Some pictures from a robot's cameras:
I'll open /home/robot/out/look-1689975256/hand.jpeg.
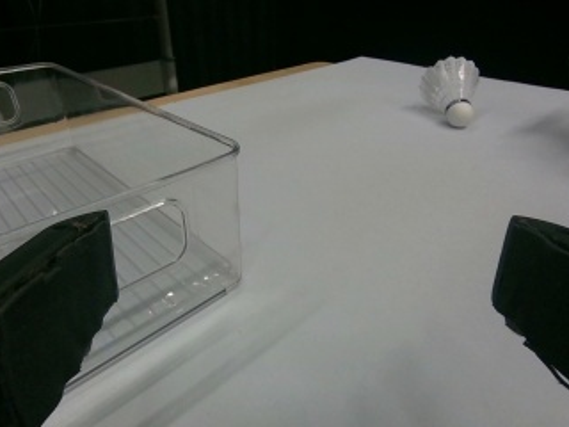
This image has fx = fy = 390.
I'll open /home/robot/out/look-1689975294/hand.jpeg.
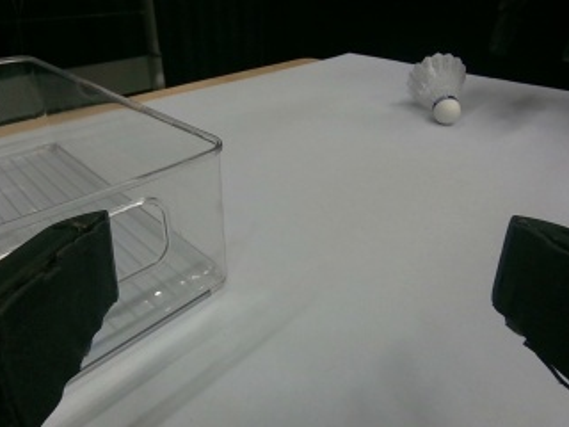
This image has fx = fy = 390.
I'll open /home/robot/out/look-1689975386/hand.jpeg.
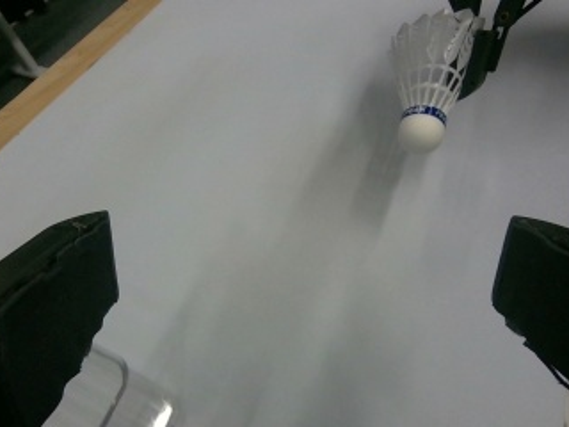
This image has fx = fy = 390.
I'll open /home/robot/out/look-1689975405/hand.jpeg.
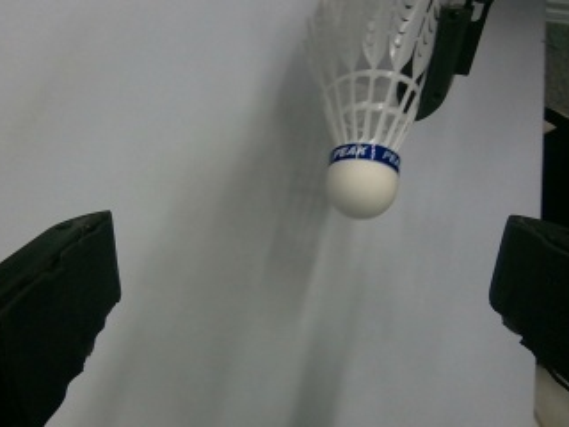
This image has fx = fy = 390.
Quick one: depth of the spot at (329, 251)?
~22.6 centimetres.

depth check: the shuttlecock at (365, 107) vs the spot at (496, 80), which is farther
The spot at (496, 80).

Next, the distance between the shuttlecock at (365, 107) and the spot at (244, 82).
~16.5 centimetres.

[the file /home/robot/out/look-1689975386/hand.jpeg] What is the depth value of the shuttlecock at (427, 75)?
~23.1 centimetres.

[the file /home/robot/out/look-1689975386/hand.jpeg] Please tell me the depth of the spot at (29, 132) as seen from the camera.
~39.2 centimetres.

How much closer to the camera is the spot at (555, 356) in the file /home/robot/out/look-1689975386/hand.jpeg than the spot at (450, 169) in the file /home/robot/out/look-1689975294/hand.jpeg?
24.8 centimetres.

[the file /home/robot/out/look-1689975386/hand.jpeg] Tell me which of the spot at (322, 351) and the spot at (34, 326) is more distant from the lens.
The spot at (322, 351).

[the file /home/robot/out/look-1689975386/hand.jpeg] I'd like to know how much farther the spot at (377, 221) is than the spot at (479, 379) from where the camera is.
~6.7 centimetres.

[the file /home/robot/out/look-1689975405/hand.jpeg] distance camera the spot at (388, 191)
~13.3 centimetres.

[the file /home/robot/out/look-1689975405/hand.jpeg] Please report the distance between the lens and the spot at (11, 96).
~28.8 centimetres.

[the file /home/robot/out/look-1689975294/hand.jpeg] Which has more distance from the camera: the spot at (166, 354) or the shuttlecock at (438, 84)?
The shuttlecock at (438, 84).

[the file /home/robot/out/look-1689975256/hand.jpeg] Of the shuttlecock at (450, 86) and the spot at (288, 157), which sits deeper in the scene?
The shuttlecock at (450, 86).

